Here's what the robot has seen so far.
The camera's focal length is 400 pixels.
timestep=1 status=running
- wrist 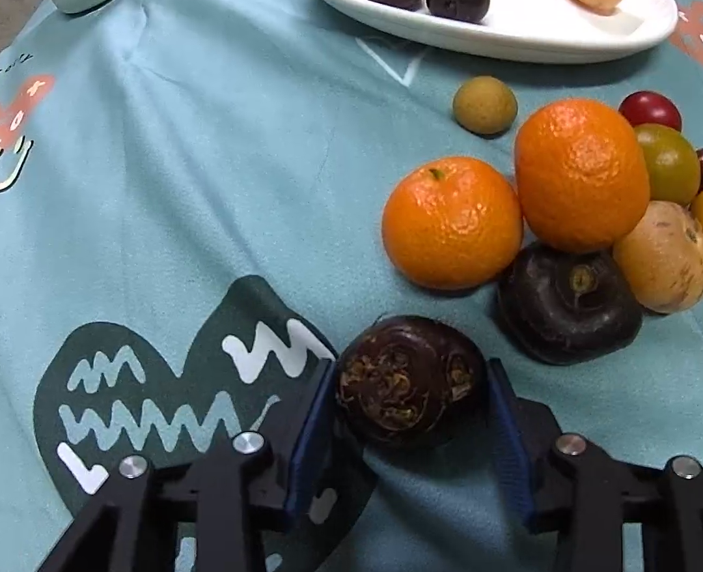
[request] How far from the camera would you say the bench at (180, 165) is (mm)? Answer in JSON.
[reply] {"value_mm": 164}
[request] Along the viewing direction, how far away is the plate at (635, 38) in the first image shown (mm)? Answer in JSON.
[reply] {"value_mm": 125}
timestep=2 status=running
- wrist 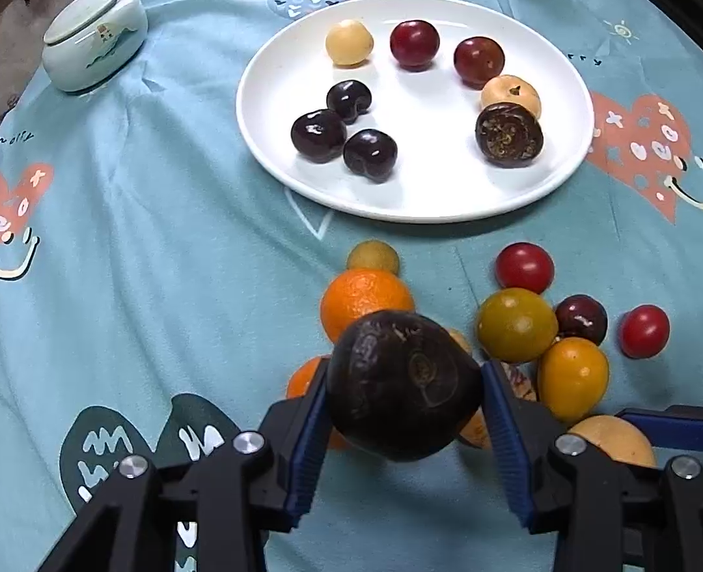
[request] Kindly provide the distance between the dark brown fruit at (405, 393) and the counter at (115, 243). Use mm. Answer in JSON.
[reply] {"value_mm": 237}
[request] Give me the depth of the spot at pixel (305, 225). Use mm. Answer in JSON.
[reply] {"value_mm": 238}
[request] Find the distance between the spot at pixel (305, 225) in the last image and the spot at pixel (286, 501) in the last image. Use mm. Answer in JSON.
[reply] {"value_mm": 185}
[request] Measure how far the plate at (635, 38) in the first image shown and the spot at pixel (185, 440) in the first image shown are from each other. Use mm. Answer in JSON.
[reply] {"value_mm": 254}
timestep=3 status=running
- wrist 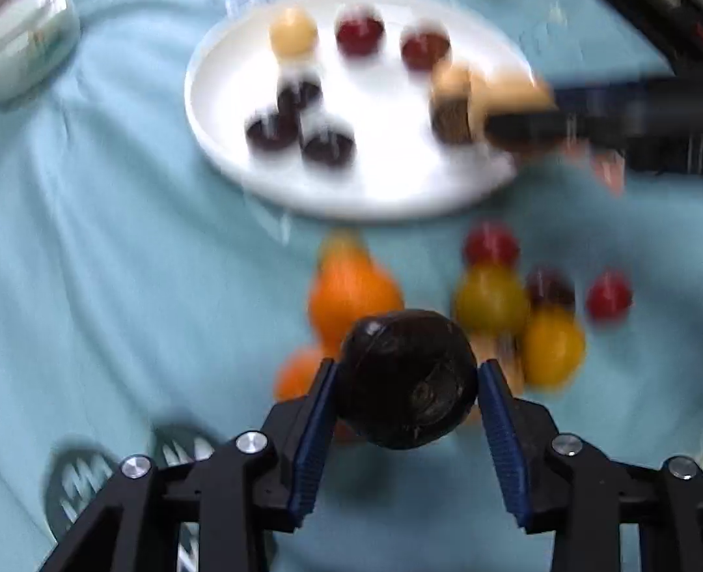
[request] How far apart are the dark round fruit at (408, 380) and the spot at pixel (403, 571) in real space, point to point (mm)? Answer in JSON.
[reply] {"value_mm": 128}
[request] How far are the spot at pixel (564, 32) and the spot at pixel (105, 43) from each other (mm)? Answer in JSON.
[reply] {"value_mm": 499}
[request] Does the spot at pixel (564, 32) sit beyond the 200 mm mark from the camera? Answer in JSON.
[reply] {"value": true}
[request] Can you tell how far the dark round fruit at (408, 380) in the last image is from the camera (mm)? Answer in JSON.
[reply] {"value_mm": 101}
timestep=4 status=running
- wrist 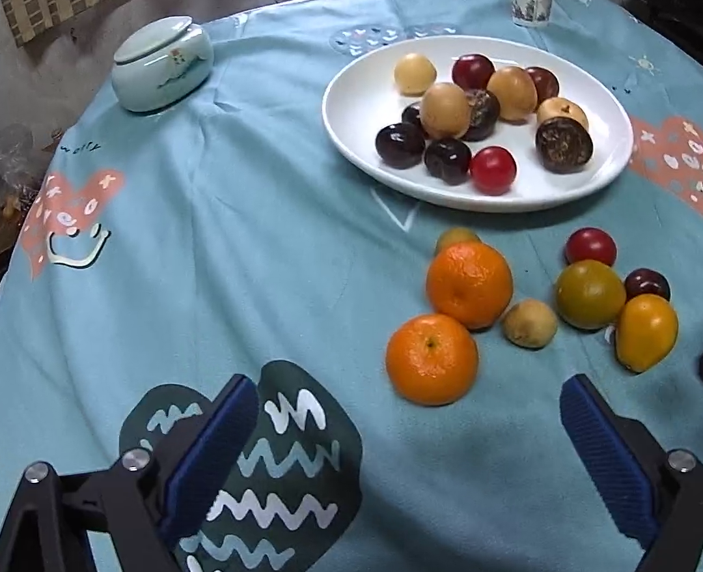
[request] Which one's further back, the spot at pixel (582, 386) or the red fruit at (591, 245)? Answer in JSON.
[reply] {"value": "red fruit at (591, 245)"}
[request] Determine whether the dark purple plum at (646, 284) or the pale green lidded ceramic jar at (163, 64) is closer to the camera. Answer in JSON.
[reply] {"value": "dark purple plum"}
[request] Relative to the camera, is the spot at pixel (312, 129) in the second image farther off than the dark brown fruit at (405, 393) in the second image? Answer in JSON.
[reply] {"value": true}
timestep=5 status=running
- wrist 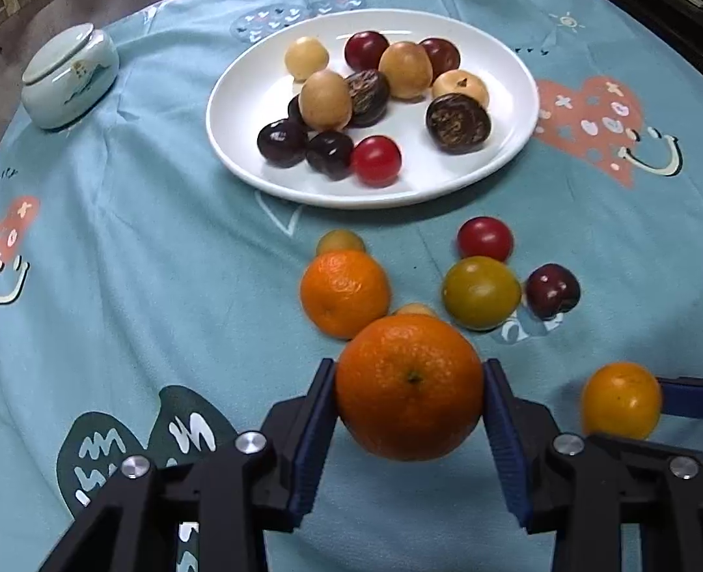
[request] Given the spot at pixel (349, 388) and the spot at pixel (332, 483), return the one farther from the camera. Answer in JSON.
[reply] {"value": "spot at pixel (332, 483)"}
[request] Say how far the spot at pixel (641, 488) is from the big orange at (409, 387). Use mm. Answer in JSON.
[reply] {"value_mm": 62}
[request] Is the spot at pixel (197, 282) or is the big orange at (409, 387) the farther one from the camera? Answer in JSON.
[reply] {"value": "spot at pixel (197, 282)"}
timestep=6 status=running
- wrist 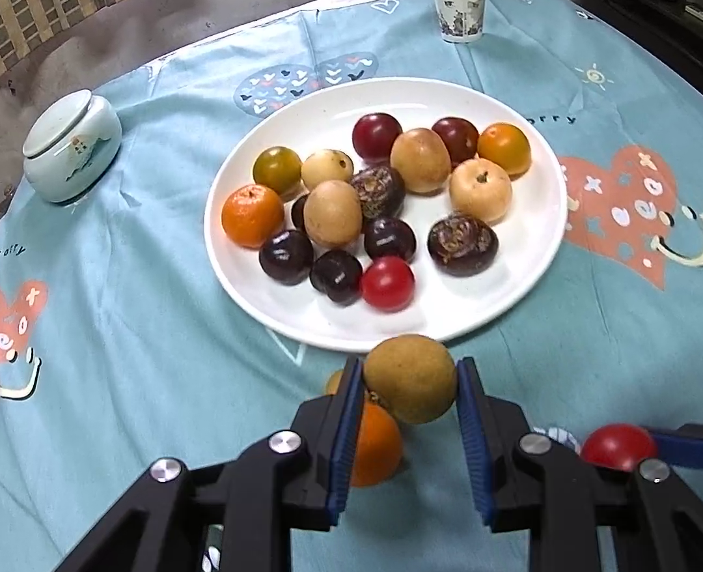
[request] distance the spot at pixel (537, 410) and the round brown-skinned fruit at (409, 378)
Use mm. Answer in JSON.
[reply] {"value_mm": 136}
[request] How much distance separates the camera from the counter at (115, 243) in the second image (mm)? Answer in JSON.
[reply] {"value_mm": 244}
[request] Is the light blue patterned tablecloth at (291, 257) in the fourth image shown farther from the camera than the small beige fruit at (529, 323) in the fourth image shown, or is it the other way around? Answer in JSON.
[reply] {"value": "light blue patterned tablecloth"}
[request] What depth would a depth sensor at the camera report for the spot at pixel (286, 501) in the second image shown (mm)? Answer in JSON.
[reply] {"value_mm": 72}
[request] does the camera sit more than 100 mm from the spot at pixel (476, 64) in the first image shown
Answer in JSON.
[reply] {"value": true}
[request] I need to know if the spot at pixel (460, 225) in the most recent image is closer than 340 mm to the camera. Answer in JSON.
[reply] {"value": true}
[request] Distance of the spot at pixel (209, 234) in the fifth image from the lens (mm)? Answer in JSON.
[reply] {"value_mm": 256}
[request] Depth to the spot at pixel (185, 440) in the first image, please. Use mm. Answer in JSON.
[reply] {"value_mm": 125}
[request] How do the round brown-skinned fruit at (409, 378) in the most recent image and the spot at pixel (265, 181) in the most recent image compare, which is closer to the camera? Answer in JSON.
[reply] {"value": "round brown-skinned fruit at (409, 378) in the most recent image"}
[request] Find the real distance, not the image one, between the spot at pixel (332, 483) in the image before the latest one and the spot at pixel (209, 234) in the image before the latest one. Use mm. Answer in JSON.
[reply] {"value_mm": 173}
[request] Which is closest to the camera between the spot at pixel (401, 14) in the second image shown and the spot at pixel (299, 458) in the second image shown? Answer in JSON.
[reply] {"value": "spot at pixel (299, 458) in the second image shown"}
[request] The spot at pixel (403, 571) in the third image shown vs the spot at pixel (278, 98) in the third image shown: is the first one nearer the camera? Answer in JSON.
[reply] {"value": true}
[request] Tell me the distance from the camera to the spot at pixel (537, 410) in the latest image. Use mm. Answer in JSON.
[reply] {"value_mm": 201}
